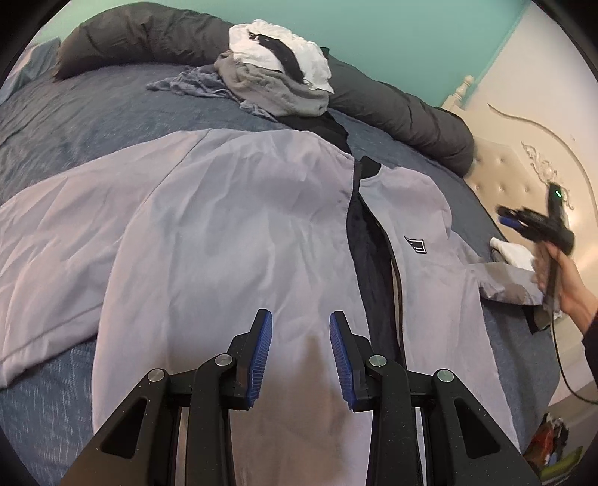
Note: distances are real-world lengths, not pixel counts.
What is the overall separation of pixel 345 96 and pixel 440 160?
513mm

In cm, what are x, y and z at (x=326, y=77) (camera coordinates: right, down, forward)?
(7.6, -51.9, 53.0)

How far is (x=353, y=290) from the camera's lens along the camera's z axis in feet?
0.70

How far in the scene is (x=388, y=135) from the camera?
74.9 cm

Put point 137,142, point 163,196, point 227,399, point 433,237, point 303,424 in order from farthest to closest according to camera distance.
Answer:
1. point 433,237
2. point 137,142
3. point 163,196
4. point 303,424
5. point 227,399

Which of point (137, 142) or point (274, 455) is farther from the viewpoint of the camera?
point (137, 142)

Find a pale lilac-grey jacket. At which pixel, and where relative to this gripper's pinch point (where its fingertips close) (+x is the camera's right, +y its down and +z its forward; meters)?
(224, 224), offset (-0.058, -0.059, 0.041)

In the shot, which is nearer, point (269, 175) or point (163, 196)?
point (163, 196)

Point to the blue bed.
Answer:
(75, 123)

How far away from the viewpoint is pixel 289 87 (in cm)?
45.1

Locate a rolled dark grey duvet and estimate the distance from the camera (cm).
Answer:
(392, 108), 68.5 cm

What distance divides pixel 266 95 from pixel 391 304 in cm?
43.2

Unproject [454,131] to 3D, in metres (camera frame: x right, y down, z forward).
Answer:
(0.661, -0.533, 0.728)

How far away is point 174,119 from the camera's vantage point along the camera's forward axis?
10.27 inches

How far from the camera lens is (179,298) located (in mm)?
123

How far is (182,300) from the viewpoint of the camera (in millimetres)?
124

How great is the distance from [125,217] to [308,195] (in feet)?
0.59

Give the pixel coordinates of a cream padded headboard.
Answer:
(520,171)

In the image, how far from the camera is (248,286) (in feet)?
0.52

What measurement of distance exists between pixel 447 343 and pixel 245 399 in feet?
0.81

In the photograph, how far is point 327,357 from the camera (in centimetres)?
16.0
